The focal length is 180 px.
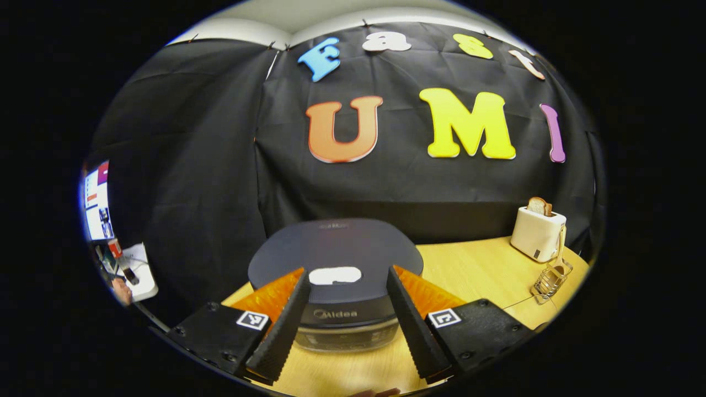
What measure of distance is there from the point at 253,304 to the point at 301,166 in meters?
0.612

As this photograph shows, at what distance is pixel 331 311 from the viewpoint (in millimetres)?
115

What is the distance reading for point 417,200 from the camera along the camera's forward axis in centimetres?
54.2

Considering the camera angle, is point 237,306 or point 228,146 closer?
point 237,306

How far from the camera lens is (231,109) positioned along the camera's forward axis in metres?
0.563

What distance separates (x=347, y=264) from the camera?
0.554 ft

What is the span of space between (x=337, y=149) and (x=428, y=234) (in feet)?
1.561

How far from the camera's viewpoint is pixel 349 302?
0.378 ft

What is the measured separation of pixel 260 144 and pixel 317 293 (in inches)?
29.95

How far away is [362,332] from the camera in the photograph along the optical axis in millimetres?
125

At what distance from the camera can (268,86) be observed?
26.00 inches

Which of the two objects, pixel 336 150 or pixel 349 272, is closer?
pixel 349 272

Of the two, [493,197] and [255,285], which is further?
[493,197]

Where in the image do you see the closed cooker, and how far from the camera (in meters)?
(335,259), 0.179 meters

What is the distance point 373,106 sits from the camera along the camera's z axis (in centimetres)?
55.4

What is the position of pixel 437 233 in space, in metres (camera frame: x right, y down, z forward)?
(0.306, 0.134, 0.565)

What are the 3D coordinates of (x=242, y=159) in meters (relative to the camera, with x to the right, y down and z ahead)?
(-0.485, -0.208, 0.644)

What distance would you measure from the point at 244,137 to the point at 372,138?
1.869 feet
